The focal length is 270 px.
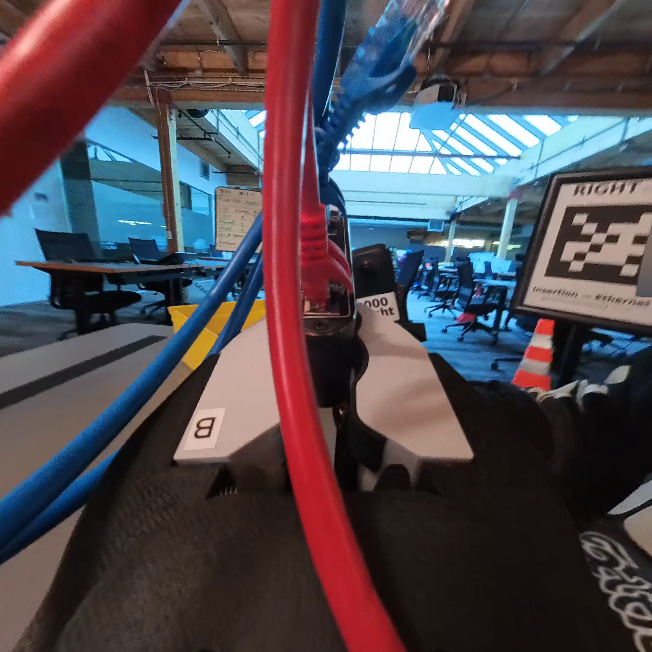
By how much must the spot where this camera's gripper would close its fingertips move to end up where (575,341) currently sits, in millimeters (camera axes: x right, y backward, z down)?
(544, -453, 43)

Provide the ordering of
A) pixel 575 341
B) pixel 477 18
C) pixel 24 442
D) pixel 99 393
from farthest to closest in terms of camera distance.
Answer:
pixel 477 18
pixel 575 341
pixel 99 393
pixel 24 442

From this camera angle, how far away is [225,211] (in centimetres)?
142.8

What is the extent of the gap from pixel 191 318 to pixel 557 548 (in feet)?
0.34

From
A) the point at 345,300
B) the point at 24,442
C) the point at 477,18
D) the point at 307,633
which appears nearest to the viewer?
the point at 307,633

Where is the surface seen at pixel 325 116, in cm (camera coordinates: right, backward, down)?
(0.0, -8.7, -6.7)

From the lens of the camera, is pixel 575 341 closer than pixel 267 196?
No

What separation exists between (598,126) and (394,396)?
6403mm

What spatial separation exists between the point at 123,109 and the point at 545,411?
6839mm

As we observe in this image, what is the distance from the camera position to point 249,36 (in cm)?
331.1

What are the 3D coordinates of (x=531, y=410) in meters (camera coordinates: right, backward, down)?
(0.243, -0.323, 0.099)

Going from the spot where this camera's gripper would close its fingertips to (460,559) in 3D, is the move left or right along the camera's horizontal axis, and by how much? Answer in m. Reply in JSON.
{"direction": "right", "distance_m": 0.022}

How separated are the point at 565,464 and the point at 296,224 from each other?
1.263ft

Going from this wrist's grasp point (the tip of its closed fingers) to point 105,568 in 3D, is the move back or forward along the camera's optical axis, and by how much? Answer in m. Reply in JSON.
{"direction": "back", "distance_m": 0.098}

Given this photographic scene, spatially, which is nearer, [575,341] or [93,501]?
[93,501]

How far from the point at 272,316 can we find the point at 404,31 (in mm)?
82

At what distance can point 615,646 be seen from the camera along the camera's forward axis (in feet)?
0.13

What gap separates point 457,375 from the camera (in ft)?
0.28

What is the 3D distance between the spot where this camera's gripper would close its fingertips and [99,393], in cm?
41.4

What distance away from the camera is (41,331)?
2.81 meters

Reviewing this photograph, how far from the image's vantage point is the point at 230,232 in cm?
145.0

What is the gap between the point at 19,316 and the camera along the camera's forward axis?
3.31 metres

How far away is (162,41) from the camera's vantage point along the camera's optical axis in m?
3.41

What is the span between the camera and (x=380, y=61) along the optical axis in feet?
0.24

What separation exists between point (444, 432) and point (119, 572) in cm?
6.8

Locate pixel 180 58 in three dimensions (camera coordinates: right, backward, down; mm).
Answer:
(-1950, -3666, -3588)

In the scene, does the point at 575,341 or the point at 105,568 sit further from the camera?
the point at 575,341
